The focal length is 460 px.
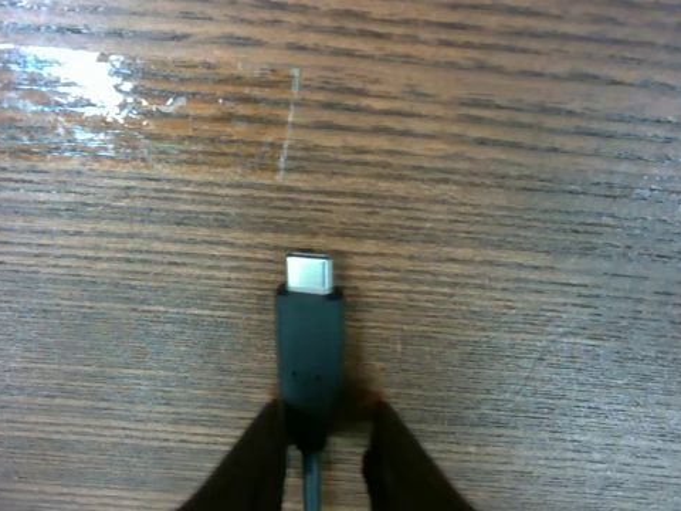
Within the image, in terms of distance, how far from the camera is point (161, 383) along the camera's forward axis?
0.093 meters

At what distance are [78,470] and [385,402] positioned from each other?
0.070 metres

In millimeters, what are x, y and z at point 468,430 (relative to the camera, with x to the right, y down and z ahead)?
(27, 37, 98)

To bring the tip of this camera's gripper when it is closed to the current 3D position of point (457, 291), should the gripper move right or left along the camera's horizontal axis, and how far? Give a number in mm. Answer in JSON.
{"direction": "right", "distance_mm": 24}

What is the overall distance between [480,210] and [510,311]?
2.1 cm

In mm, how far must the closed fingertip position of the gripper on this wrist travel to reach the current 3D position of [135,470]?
46

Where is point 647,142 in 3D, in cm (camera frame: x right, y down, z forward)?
(5.1, -1.9, 7.7)

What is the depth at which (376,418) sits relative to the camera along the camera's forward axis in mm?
85

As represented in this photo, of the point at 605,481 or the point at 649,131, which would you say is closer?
the point at 649,131

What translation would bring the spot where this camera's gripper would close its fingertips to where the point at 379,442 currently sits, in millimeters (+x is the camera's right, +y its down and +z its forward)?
(9, -2, -15)

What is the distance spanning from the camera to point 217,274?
0.085 meters

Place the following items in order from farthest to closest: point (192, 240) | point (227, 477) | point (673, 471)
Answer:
point (673, 471), point (192, 240), point (227, 477)

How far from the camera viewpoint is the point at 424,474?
0.209 feet

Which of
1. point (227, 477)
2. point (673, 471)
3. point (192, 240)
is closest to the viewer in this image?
point (227, 477)

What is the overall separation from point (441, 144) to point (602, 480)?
0.085 meters

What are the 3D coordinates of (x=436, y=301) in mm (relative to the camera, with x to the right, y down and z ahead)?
(18, 9, 87)

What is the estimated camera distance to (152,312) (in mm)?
87

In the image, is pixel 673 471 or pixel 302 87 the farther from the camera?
pixel 673 471

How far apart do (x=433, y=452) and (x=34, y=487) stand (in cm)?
9.1

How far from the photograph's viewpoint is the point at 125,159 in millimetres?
77

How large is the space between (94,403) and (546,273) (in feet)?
0.309

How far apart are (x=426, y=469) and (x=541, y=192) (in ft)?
0.162

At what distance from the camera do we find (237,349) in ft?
0.297

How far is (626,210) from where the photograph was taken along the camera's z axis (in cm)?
8.2

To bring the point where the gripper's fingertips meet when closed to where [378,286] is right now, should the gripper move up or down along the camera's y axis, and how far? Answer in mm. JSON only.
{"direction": "up", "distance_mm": 29}

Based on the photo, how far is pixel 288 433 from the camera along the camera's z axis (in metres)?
0.094
